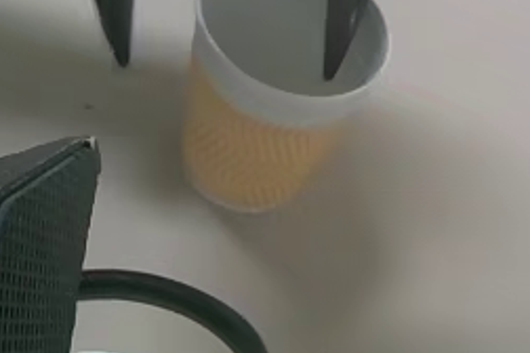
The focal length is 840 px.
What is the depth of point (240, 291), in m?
0.312
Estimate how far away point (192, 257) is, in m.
0.315
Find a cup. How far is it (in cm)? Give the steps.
Position in the image: (263, 122)
Opposite edges: (191, 75), (369, 92)
Apparent span = sqrt((369 - 191)^2 + (92 - 75)^2) = 179 px
Actual span ≈ 6.3 cm
Distance from the camera = focal length * actual span / apparent span = 840 * 6.3 / 179 = 29.6 cm
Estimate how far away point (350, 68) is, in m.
0.303
